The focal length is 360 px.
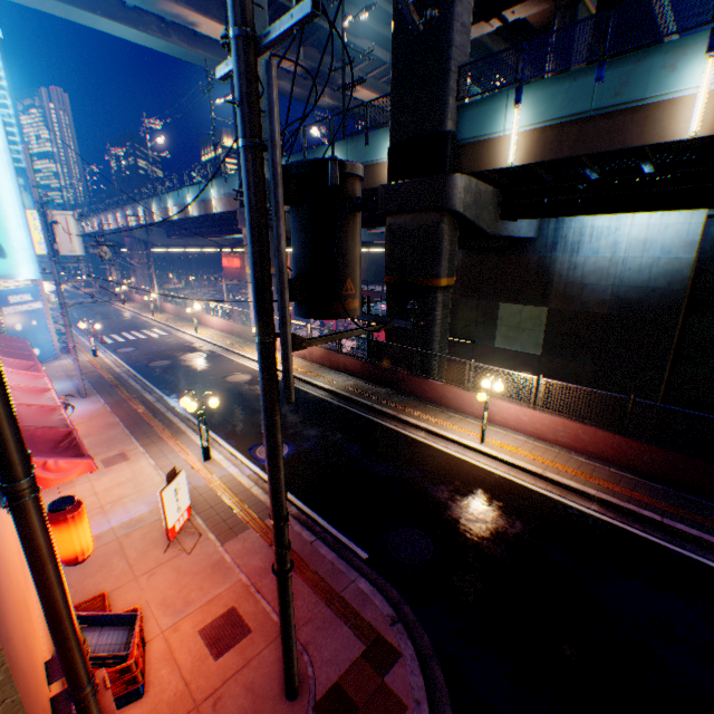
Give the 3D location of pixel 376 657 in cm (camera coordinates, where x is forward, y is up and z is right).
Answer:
(579, -488, 32)

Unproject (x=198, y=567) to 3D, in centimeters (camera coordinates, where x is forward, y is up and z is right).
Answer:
(745, -439, -332)

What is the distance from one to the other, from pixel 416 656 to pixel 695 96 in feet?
49.7

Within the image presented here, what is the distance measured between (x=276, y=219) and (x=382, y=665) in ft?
22.1

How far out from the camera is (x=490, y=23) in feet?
89.0

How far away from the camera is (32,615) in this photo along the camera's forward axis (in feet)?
13.6

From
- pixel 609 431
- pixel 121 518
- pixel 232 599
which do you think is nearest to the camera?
pixel 232 599

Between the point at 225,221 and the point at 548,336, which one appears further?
the point at 225,221

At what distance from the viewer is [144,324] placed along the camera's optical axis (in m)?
33.0

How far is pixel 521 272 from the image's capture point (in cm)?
2230

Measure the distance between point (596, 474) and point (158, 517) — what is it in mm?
12078

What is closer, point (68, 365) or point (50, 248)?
point (50, 248)

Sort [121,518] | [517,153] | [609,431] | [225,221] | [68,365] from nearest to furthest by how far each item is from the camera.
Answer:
[121,518] → [609,431] → [517,153] → [68,365] → [225,221]

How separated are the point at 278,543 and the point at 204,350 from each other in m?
22.0

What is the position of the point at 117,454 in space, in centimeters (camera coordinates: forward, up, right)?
(1155, -316, -775)

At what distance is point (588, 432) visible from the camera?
36.9 ft

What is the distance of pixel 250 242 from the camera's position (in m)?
3.44

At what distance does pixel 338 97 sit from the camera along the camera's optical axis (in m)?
43.3

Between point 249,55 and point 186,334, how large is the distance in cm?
2891

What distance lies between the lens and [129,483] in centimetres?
1012

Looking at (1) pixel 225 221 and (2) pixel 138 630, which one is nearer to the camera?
(2) pixel 138 630

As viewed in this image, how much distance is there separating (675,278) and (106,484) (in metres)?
24.8

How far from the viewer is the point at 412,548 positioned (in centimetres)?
818
